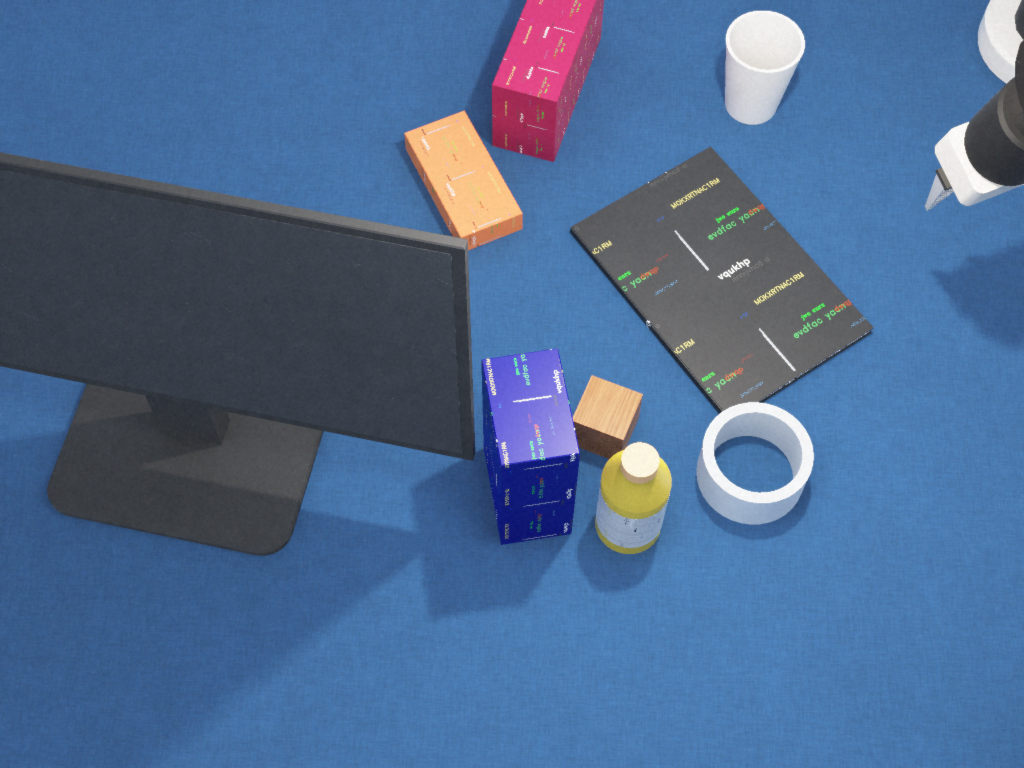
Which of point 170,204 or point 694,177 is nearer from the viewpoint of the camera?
point 170,204

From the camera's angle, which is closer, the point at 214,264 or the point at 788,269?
the point at 214,264

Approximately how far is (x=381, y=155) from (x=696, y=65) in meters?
0.34

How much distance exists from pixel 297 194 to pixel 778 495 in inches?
21.65

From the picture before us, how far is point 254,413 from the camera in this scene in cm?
125.2

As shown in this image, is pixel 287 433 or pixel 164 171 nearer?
pixel 287 433

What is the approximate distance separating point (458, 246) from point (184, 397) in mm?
389

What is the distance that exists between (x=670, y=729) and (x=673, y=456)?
245 mm

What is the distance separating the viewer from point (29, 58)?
1561 mm

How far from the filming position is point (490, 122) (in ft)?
5.01

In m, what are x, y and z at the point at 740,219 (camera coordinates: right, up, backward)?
(0.218, 0.157, -1.464)

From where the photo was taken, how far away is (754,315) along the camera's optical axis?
1.42m

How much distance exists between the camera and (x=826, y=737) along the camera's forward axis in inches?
49.08

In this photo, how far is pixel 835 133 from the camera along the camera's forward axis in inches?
59.99

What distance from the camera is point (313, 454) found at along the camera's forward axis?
1.35m

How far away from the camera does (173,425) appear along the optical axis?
4.386ft

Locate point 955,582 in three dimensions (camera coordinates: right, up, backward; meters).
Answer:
(0.379, -0.169, -1.308)

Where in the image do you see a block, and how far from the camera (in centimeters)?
(606, 417), 132.5 centimeters
